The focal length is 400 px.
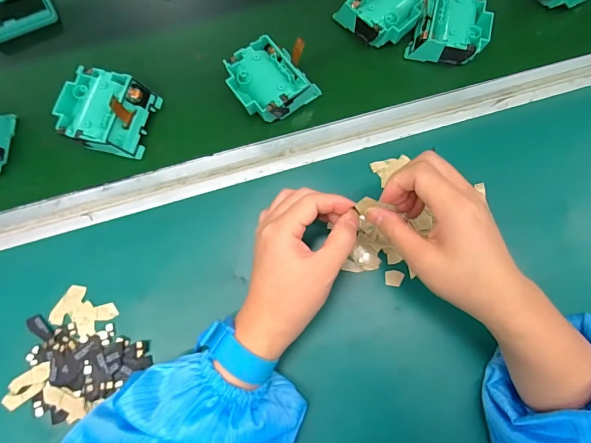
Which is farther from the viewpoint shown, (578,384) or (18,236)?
(18,236)

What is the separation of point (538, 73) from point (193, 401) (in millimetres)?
456

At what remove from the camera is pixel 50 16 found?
457 mm

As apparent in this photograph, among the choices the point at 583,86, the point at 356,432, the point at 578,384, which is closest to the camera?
the point at 578,384

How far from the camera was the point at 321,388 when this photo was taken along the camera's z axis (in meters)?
0.367

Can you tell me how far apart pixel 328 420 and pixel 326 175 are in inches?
8.91

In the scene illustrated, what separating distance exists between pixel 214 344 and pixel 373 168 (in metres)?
0.218

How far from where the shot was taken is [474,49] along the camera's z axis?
379 mm

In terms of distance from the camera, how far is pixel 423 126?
0.405 metres

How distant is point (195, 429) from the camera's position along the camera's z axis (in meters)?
0.284

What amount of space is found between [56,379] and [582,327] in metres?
0.443

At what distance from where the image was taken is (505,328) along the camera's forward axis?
0.929ft

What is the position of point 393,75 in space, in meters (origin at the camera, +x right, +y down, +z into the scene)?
(0.114, -0.168, 0.433)

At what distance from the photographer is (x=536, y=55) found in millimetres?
418

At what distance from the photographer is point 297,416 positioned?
1.084 feet

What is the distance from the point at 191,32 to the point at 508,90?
0.363 meters

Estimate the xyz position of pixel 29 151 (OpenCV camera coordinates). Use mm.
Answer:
(-279, -76, 436)

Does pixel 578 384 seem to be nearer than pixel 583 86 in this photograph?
Yes

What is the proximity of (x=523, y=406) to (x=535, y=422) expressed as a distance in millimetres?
36

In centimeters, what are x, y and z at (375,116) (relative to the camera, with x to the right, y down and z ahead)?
(8.7, -11.4, 41.0)

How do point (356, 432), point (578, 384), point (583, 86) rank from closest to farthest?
point (578, 384) < point (356, 432) < point (583, 86)

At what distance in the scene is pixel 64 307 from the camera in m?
0.386

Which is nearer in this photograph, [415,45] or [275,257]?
[275,257]
